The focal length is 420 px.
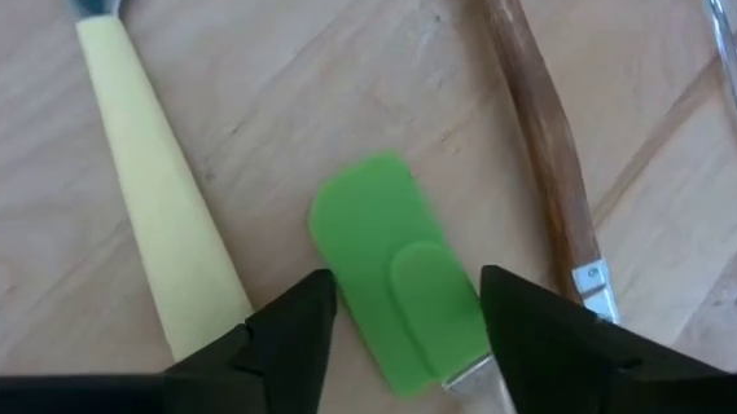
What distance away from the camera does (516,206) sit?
107mm

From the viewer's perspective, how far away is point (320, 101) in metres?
0.100

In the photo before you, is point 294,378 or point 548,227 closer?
point 294,378

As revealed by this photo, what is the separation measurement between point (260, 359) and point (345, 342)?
0.132 ft

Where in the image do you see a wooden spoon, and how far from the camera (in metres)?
(535, 140), 0.106 metres

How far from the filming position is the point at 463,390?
10.3 centimetres

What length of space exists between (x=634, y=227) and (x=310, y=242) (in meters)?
0.086

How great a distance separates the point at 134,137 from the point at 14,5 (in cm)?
4.1

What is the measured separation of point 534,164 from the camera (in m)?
0.107

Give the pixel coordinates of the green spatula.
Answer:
(391,283)

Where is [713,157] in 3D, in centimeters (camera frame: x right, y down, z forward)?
(9.6, -1.4, 11.7)

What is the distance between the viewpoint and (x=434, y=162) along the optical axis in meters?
0.104

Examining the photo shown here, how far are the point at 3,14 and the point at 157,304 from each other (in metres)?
0.072

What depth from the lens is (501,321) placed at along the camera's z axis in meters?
0.091

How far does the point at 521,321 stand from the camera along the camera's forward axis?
8.2 cm

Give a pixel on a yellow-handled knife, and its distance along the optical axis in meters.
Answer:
(158, 217), 0.088 meters

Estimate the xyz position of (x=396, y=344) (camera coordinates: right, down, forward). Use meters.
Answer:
(0.007, 0.033, 0.100)

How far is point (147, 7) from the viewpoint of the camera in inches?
3.71

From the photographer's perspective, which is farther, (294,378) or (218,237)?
(218,237)
